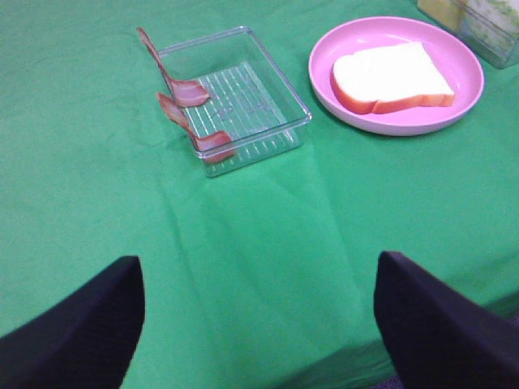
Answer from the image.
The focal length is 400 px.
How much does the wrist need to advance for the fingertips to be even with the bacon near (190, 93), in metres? Roughly 0.434m
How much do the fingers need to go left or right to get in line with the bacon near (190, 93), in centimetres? 8.3cm to the left
